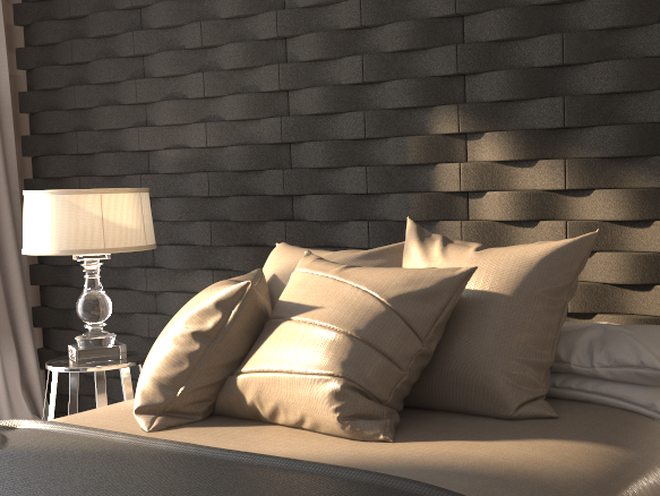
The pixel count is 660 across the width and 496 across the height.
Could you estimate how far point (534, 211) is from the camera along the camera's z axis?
10.5 feet

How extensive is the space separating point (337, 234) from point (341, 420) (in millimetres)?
1473

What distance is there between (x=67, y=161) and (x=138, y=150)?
0.50 m

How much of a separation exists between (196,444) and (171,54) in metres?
2.28

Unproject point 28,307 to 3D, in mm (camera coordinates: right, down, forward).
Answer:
(-1383, 279, 4923)

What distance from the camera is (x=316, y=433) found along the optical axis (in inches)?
98.2

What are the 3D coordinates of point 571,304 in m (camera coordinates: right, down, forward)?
(0.77, 0.18, 3.14)

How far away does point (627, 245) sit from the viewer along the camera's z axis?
304 centimetres

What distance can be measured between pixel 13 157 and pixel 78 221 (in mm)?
1458

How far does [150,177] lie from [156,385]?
1.83 meters

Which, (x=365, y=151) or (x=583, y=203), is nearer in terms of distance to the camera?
(x=583, y=203)

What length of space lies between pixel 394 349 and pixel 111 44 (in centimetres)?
257

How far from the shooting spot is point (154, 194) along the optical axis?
436cm

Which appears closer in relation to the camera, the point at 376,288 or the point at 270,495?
the point at 270,495

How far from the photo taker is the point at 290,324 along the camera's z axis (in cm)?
259

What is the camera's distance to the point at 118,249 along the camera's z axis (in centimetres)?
370

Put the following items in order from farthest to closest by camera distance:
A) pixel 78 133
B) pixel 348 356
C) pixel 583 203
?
1. pixel 78 133
2. pixel 583 203
3. pixel 348 356

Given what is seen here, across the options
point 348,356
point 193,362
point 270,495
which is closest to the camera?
point 270,495

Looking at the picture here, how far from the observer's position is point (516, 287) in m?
2.58

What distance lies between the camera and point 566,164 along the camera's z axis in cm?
311

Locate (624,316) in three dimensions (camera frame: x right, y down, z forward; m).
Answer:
(0.92, 0.21, 3.02)

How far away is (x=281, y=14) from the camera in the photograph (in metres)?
3.83

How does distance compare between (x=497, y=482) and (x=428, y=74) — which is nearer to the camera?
(x=497, y=482)
